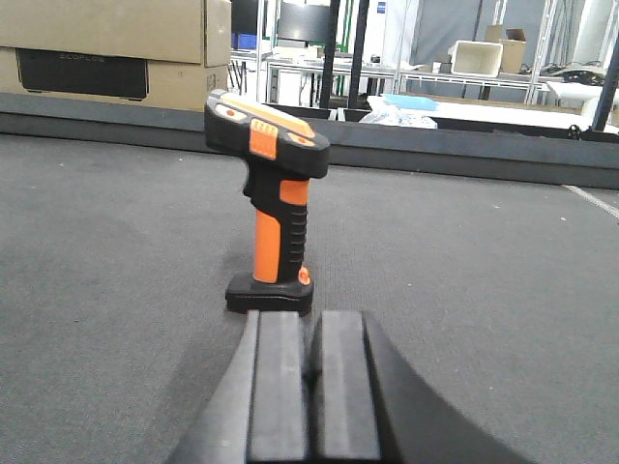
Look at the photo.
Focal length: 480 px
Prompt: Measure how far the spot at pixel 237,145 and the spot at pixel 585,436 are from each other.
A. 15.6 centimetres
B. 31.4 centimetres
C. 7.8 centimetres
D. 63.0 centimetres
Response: B.

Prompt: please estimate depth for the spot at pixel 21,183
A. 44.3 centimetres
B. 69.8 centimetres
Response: B.

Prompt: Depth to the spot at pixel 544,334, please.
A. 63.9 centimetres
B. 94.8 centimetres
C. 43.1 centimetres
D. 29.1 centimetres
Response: C.

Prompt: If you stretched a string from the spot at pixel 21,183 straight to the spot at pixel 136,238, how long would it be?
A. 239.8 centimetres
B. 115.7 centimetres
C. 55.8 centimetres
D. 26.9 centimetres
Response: D.

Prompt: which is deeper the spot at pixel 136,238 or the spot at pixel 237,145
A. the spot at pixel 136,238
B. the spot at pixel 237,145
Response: A.

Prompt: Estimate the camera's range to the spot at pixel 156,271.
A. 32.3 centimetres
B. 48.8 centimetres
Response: B.

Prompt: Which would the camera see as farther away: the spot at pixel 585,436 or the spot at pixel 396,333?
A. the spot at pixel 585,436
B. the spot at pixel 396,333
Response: B.

